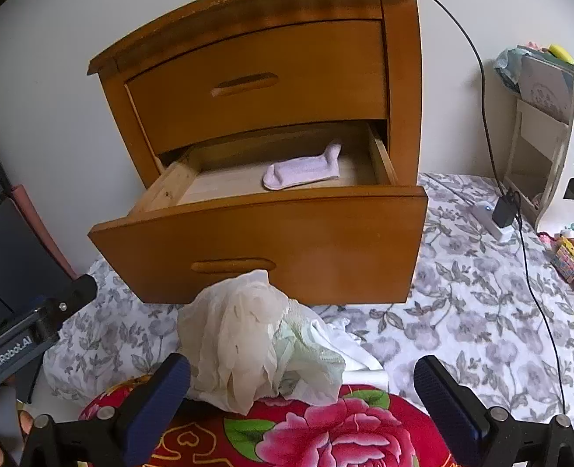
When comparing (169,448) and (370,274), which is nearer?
(169,448)

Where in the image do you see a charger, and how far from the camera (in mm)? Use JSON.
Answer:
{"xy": [502, 213], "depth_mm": 442}

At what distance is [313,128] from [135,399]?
0.484 meters

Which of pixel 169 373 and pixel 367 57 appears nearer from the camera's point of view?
pixel 169 373

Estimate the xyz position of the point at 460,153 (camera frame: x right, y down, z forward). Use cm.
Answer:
(50.9, -26.3, 66.4)

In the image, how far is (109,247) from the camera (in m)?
0.287

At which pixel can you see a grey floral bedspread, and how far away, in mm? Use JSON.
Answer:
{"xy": [482, 301], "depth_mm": 375}

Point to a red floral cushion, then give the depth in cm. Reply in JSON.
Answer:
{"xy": [338, 458], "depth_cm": 14.0}

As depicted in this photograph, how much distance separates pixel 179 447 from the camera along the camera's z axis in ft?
0.505

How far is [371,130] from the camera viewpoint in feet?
1.321

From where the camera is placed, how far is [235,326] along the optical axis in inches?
7.84

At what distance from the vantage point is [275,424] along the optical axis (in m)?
0.178

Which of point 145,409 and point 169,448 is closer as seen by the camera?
point 145,409

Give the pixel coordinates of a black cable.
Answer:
(527, 278)

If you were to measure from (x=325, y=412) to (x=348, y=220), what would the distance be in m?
0.166

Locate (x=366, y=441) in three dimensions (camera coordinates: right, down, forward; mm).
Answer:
(61, 158, 154)

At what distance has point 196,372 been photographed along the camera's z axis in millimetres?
201

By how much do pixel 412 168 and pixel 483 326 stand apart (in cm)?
28.6

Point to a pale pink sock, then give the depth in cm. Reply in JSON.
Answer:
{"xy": [302, 172], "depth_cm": 42.0}

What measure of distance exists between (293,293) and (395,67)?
315 mm

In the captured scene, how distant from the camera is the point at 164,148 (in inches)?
16.19

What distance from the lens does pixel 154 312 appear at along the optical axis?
0.503 meters
